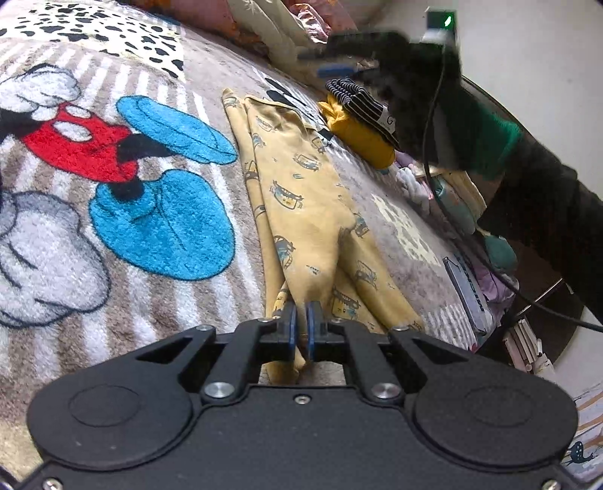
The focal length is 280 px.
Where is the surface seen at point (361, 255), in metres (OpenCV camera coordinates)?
(0.049, 0.011, 0.234)

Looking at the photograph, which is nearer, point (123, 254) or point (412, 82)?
point (123, 254)

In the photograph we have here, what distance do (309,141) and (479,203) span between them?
1.667 ft

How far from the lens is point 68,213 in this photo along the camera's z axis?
100mm

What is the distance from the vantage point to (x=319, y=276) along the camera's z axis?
0.168 meters

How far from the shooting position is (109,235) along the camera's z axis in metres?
0.113

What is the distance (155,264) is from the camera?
12.5 cm

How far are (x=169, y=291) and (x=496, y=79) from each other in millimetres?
1585

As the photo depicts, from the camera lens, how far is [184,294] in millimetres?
127

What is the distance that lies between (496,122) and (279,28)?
2.095ft

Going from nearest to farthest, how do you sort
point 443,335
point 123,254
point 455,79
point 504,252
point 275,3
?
point 123,254, point 455,79, point 443,335, point 275,3, point 504,252

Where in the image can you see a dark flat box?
(467, 290)

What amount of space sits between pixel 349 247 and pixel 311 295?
0.279ft

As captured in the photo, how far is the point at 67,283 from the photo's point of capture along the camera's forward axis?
3.37 inches

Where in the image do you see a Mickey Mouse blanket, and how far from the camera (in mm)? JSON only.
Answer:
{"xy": [124, 196], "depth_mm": 132}

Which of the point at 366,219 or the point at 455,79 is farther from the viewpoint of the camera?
the point at 366,219

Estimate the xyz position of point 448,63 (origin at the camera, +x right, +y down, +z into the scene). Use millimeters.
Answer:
(138, -170, 200)

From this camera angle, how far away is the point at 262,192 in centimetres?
21.1

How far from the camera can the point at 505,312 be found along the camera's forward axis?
0.682 m
